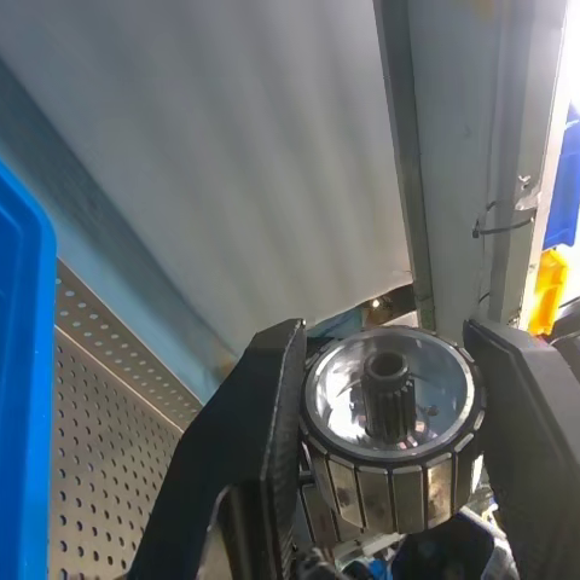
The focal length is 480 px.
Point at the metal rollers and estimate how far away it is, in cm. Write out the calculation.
Pixel: (389, 428)
Opposite edges: (379, 531), (401, 328)
Size in the image = √((401 − 379)² + (531 − 328)²) = 204 px
True size ≈ 3.7 cm
Distance = focal length × true size / size in the image = 480 × 3.7 / 204 = 8.7 cm
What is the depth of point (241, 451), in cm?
6.2
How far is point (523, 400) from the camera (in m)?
0.070
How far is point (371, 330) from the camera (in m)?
0.094
